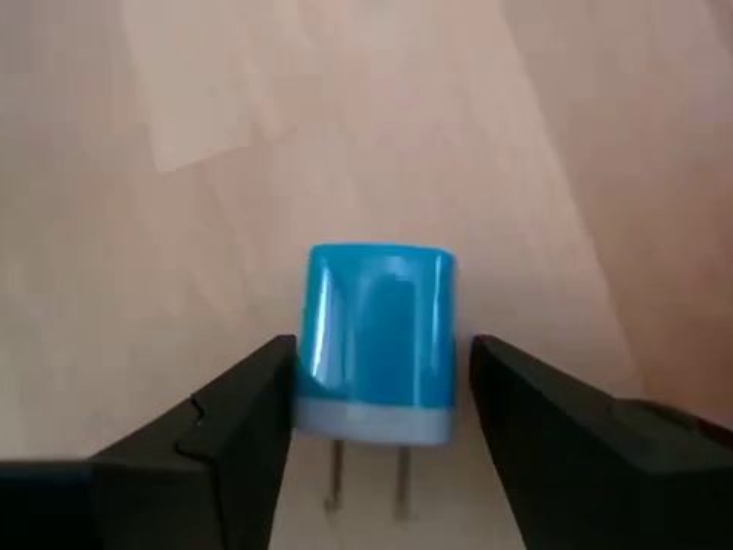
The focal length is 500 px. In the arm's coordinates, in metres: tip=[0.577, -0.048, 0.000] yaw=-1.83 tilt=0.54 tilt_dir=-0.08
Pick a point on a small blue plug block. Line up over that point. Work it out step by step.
Small blue plug block: at (377, 327)
Going straight down, the gripper lands at: (392, 355)
Gap right in the image ≈ -0.002 m
Gap up in the image ≈ 0.005 m
Image right, in the arm's axes = (cos(yaw), sin(yaw)) = (cos(-1.83), sin(-1.83)) = (-0.256, -0.967)
Image up, in the arm's axes = (-sin(yaw), cos(yaw)) = (0.967, -0.256)
Move = gap right · image right + gap up · image up = -0.002 · (-0.256, -0.967) + 0.005 · (0.967, -0.256) = (0.005, 0.001) m
Target = tip + move = (0.577, -0.048) + (0.005, 0.001) = (0.582, -0.047) m
Distance to move = √(0.005² + 0.001²) = 0.005 m
Lined up before moving (within 0.02 m)? 0.005 < 0.02, so yes
